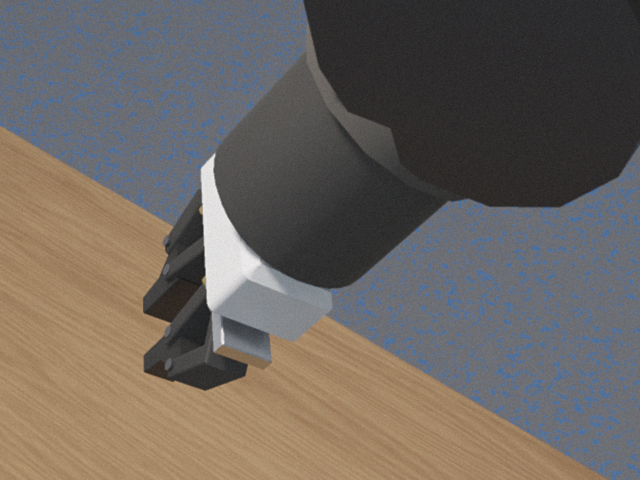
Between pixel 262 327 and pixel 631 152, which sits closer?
pixel 631 152

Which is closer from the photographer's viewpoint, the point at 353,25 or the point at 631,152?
the point at 631,152

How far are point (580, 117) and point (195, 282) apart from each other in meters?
0.20

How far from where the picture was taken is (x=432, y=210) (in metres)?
0.42

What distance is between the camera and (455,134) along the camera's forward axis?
0.37 metres

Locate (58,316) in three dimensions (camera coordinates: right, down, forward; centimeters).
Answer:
(-18.9, 5.5, 92.7)

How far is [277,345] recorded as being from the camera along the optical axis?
2.964 ft

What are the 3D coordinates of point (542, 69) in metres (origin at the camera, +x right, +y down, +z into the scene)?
(0.059, -0.045, 0.337)

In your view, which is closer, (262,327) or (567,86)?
(567,86)

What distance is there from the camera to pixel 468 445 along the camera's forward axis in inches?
33.04

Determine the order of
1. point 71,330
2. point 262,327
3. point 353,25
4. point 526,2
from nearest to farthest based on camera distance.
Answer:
point 526,2, point 353,25, point 262,327, point 71,330

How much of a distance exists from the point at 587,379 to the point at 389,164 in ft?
5.17

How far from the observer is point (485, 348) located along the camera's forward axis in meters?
1.95

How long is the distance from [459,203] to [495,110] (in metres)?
1.83

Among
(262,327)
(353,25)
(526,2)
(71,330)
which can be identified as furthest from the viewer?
(71,330)

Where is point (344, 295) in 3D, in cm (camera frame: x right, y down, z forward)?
(3.9, 8.8, 203.2)

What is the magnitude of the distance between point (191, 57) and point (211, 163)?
2.05 meters

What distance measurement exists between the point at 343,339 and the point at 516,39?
0.58m

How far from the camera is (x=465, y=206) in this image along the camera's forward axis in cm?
217.4

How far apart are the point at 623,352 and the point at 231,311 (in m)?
1.58

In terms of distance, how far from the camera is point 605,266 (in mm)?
2068

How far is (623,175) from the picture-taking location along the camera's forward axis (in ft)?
7.29

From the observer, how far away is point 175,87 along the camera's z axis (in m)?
2.42
